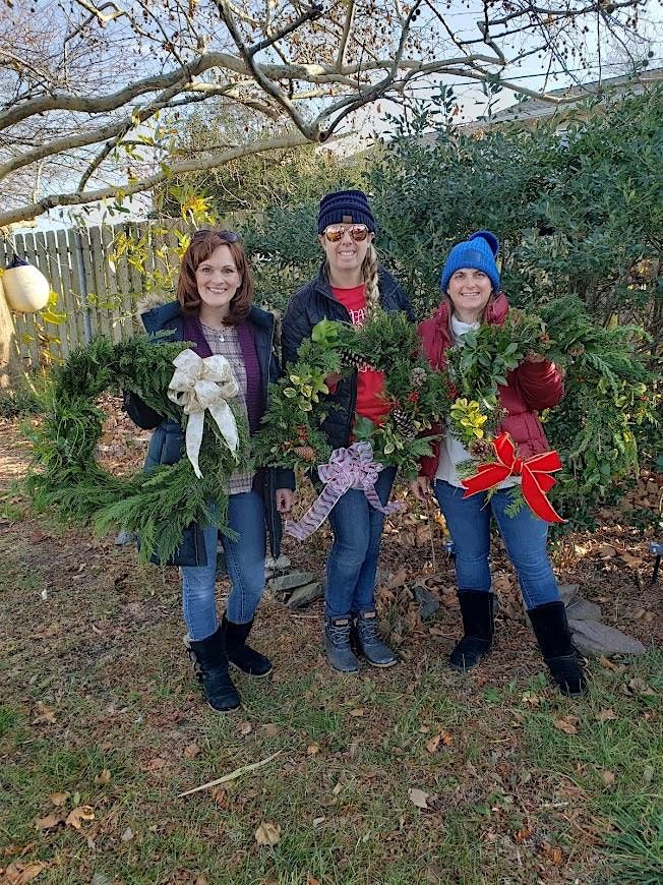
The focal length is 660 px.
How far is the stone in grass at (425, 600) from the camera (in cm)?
389.6
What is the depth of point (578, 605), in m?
3.69
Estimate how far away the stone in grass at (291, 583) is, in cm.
421.9
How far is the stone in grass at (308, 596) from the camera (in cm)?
409.8
